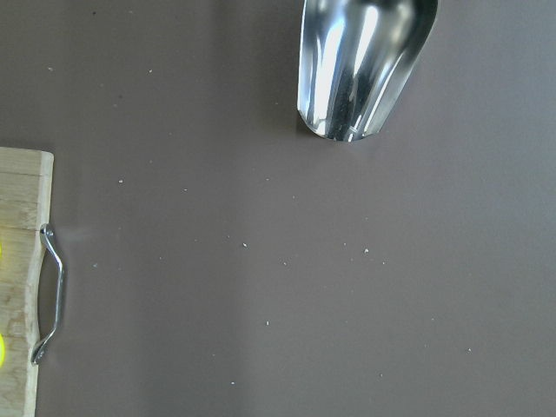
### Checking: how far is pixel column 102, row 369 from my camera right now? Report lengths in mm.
343 mm

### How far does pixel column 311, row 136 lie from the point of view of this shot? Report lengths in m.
0.337 m

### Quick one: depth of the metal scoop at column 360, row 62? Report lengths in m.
0.311 m

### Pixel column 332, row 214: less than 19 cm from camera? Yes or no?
no

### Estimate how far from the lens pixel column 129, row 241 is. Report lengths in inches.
13.4 in

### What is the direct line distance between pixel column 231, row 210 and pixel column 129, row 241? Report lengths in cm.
9.0 cm

